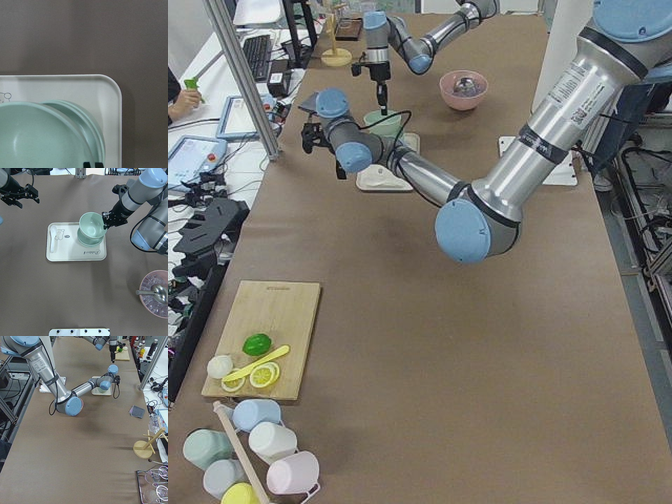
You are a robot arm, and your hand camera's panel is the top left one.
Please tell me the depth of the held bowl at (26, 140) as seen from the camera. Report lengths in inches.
8.4 in
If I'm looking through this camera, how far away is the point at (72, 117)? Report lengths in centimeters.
24.8 cm
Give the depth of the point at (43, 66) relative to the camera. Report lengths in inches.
11.3 in
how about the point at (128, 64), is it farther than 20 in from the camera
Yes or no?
no
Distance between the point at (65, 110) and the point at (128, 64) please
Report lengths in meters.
0.116 m
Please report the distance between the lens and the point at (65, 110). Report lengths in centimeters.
25.1 cm
